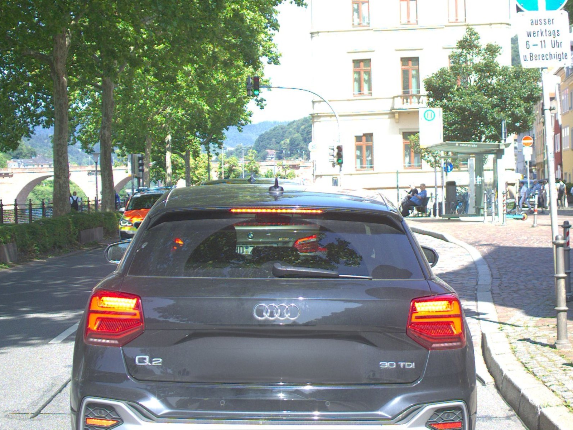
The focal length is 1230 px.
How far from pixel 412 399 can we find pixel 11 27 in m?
33.4

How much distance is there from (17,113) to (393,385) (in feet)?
150

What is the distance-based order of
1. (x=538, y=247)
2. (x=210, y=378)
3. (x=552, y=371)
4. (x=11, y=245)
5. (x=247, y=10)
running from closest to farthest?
(x=210, y=378) < (x=552, y=371) < (x=538, y=247) < (x=11, y=245) < (x=247, y=10)

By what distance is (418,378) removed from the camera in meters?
4.96

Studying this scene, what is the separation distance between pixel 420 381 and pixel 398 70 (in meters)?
64.5

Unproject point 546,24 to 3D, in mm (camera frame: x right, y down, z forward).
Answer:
(2342, -1701, 11030)

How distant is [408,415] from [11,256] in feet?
74.7

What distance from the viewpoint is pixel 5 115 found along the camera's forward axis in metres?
44.5

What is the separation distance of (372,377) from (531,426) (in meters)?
3.12

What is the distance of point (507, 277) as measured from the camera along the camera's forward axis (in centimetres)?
1776

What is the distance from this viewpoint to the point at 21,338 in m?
12.4

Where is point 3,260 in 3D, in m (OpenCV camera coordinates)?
(-6.11, 0.98, 26.54)

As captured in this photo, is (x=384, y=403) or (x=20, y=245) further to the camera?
(x=20, y=245)

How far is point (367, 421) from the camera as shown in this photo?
484 cm

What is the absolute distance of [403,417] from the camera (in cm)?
489

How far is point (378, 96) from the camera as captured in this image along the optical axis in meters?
68.7

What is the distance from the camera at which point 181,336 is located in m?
4.92

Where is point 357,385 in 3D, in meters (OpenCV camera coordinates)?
(0.28, 0.68, 4.90)

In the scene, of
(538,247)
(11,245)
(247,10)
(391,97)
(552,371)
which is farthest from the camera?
(391,97)

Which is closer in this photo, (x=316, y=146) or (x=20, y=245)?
(x=20, y=245)

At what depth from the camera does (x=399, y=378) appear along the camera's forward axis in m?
4.96

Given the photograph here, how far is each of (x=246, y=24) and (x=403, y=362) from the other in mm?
38534

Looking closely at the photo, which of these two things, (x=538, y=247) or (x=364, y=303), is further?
(x=538, y=247)
